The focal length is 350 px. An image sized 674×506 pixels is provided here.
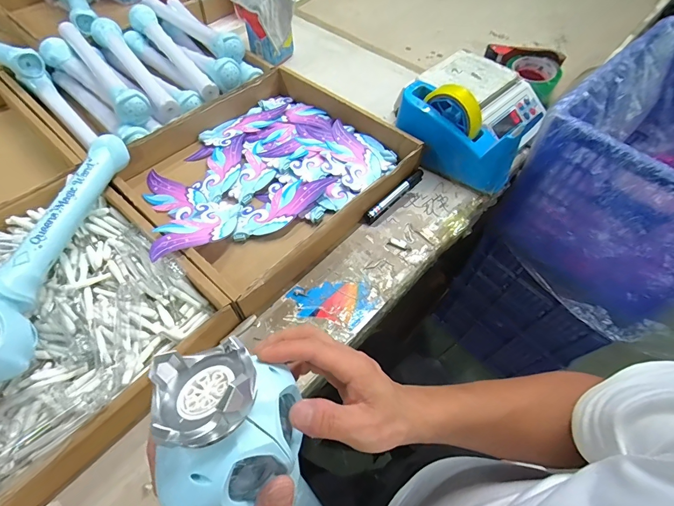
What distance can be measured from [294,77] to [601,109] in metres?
0.541

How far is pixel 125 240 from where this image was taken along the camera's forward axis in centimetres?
48.1

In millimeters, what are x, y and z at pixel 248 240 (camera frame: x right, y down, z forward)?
(-129, -18, 513)

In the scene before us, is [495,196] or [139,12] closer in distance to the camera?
[495,196]

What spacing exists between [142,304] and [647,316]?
693 millimetres

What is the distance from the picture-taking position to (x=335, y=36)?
2.663 ft

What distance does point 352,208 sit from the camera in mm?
500

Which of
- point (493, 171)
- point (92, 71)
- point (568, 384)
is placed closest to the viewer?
point (568, 384)

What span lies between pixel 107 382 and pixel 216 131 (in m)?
0.448

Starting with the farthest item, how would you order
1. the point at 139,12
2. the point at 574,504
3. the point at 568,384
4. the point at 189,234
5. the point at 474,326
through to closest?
the point at 474,326 > the point at 139,12 > the point at 189,234 > the point at 568,384 > the point at 574,504

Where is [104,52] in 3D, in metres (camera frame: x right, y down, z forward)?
(-0.475, -0.409, 0.716)

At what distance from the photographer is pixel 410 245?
1.680ft

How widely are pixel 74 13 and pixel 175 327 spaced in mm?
698

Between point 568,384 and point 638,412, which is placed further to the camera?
point 568,384

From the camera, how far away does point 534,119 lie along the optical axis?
2.189 ft

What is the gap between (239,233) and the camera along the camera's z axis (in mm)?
507

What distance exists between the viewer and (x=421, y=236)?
1.707ft

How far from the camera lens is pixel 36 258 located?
39.7 centimetres

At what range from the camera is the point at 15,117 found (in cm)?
66.7

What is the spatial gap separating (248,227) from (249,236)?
0.054 ft

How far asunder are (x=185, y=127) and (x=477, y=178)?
1.623ft

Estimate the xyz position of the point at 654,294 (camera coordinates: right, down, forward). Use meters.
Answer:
(0.449, 0.059, 0.496)

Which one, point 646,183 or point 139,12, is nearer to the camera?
point 646,183
